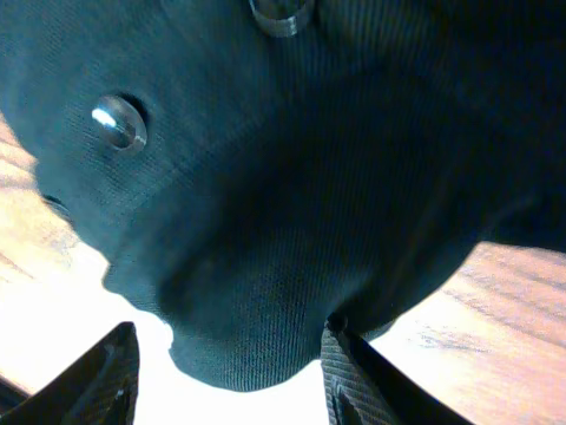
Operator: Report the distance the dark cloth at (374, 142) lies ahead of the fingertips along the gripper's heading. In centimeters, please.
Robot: 3.7 cm
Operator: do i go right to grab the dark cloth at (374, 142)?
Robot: Yes
